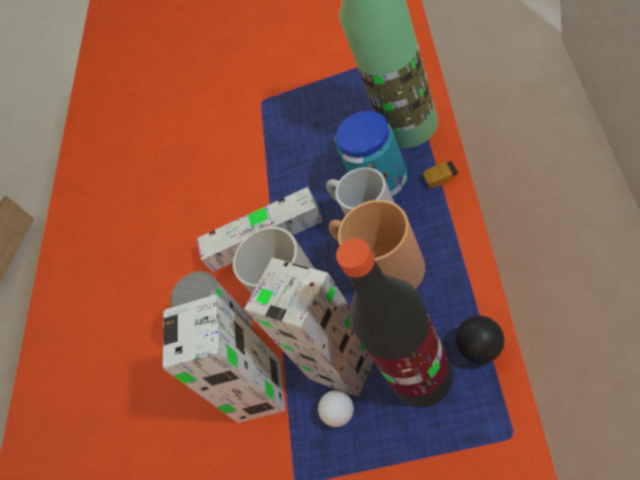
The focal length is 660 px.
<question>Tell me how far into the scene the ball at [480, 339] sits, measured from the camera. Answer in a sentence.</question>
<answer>The ball at [480, 339] has a depth from the camera of 76 cm.</answer>
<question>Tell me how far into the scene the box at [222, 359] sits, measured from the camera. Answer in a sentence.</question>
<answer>The box at [222, 359] has a depth from the camera of 71 cm.</answer>
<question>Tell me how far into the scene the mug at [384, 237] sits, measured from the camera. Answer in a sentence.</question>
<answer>The mug at [384, 237] has a depth from the camera of 91 cm.</answer>
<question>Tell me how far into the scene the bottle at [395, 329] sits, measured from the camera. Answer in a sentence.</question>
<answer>The bottle at [395, 329] has a depth from the camera of 63 cm.</answer>
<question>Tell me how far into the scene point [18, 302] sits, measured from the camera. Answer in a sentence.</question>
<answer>Point [18, 302] has a depth from the camera of 198 cm.</answer>
